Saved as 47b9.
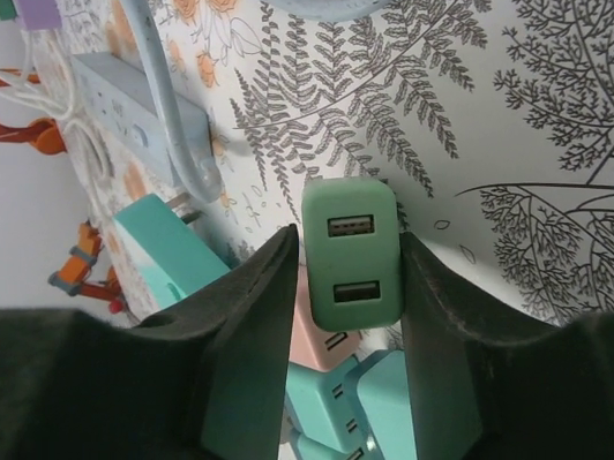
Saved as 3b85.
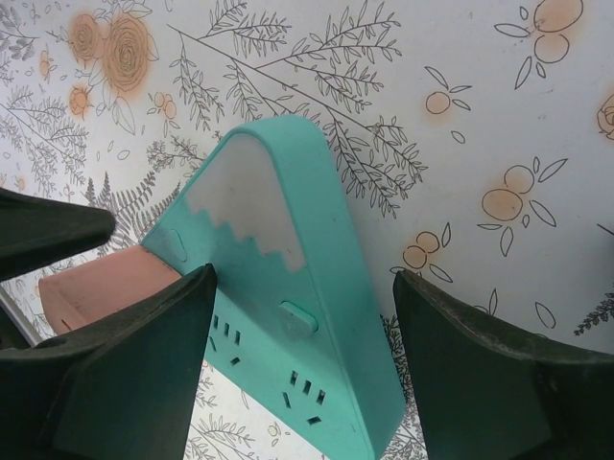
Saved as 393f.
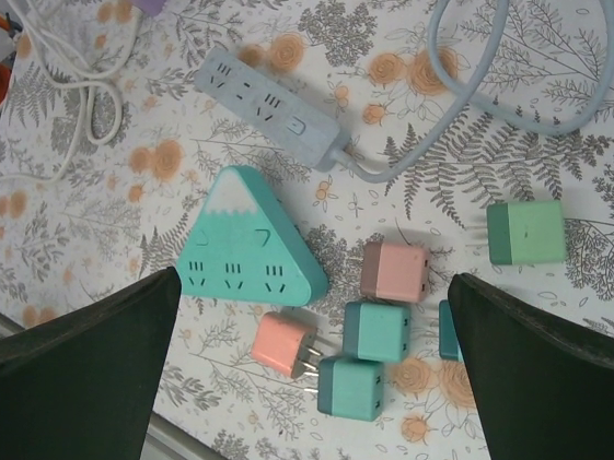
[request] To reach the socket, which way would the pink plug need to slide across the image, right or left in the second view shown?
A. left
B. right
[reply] B. right
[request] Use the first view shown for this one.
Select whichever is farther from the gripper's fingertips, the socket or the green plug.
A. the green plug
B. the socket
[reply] B. the socket
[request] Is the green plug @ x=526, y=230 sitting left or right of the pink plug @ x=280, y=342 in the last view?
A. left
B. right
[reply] B. right
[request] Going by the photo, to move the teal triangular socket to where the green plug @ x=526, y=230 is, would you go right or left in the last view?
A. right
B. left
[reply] A. right
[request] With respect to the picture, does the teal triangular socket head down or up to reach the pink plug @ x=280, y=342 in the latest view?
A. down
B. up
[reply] A. down
